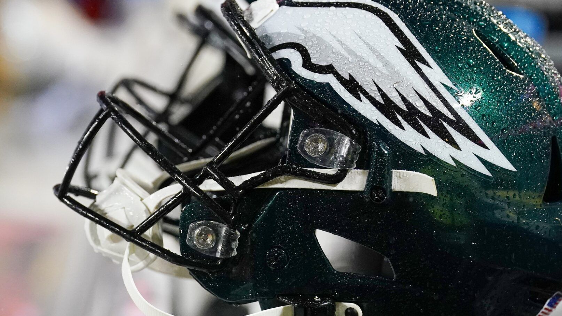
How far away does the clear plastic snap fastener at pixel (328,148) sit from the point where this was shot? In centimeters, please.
58.2 cm.
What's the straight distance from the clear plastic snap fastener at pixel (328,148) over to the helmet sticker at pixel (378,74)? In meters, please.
0.057 m.
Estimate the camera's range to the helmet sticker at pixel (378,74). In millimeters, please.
585 mm.
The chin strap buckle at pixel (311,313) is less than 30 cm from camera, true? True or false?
False.
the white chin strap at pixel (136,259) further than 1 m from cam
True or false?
False.
